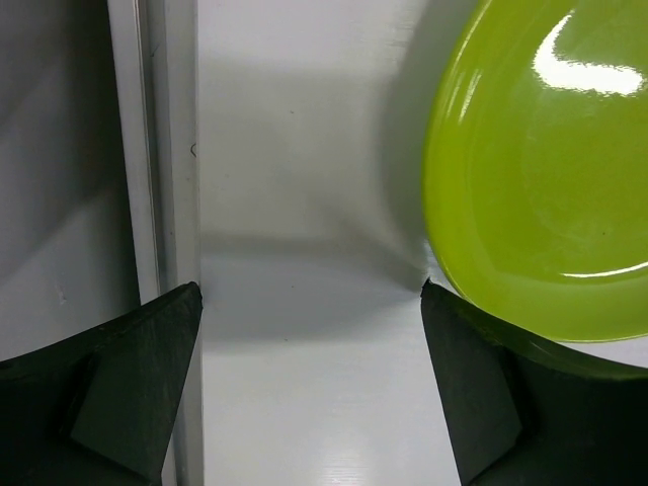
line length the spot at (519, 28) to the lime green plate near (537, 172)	4 centimetres
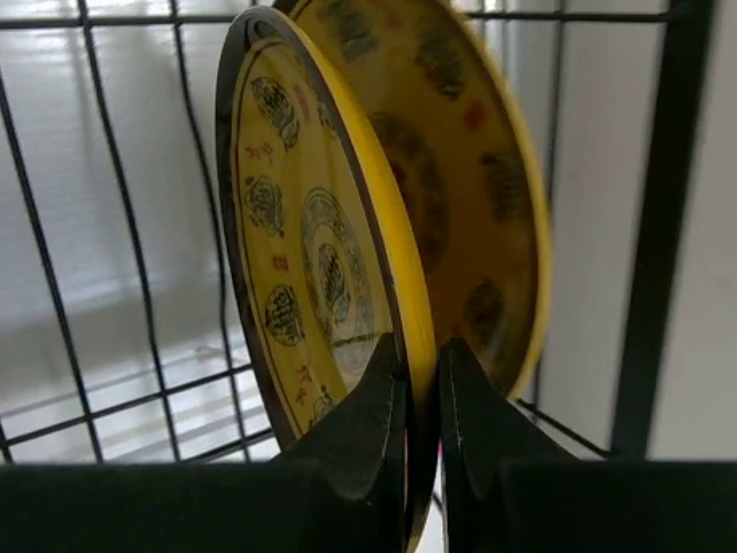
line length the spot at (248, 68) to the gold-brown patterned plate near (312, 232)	5 centimetres
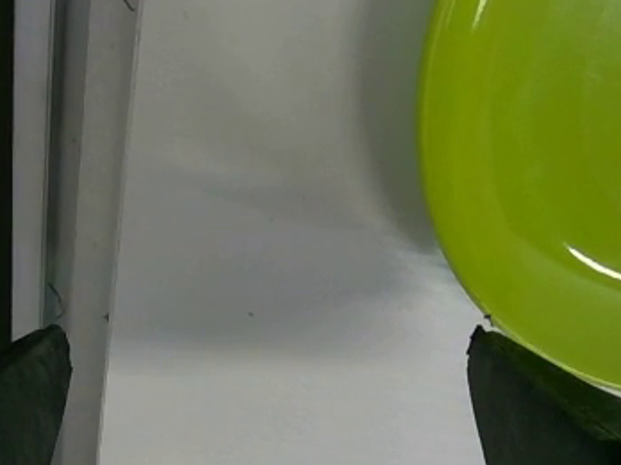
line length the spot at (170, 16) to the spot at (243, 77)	2 centimetres
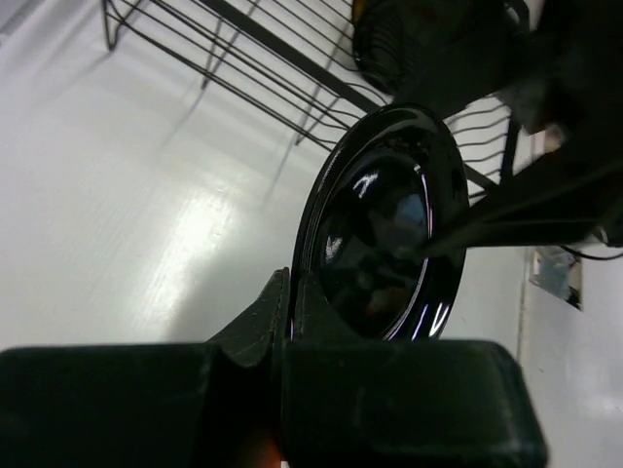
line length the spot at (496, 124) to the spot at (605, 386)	45 centimetres
